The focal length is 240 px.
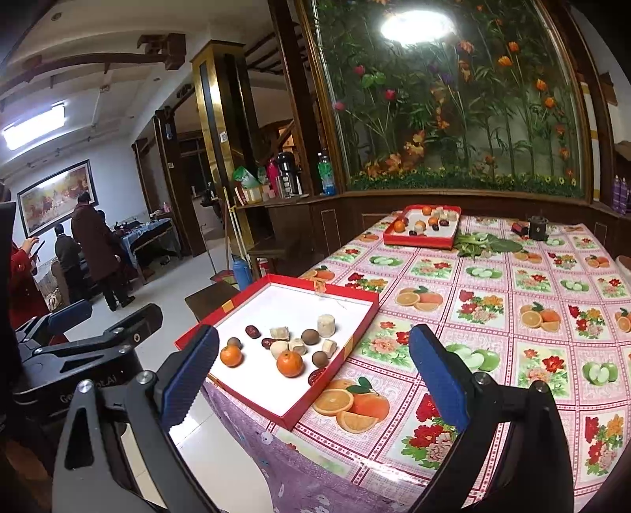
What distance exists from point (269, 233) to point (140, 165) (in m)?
3.587

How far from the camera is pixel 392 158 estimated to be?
4.548 ft

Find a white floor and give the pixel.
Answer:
(191, 454)

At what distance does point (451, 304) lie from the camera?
36.6cm

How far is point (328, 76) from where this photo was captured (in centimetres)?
135.0

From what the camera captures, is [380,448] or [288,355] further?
[288,355]

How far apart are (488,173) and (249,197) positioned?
1860mm

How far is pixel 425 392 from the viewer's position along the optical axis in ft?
0.763

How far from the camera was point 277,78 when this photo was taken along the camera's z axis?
11.732ft

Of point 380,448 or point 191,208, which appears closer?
point 380,448

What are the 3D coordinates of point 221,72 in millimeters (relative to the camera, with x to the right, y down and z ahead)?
(-873, -1792, 1681)

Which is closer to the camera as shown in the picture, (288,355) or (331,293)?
(288,355)

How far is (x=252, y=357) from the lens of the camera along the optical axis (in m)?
0.333

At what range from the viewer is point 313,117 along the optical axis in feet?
5.429

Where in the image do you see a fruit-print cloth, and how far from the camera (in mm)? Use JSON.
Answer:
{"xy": [513, 316], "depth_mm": 290}

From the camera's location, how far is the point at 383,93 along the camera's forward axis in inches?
47.93

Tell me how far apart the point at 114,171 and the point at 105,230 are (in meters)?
2.301

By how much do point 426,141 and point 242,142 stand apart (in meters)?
1.630

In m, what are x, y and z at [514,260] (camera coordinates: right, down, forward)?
(0.470, -0.001, 0.423)
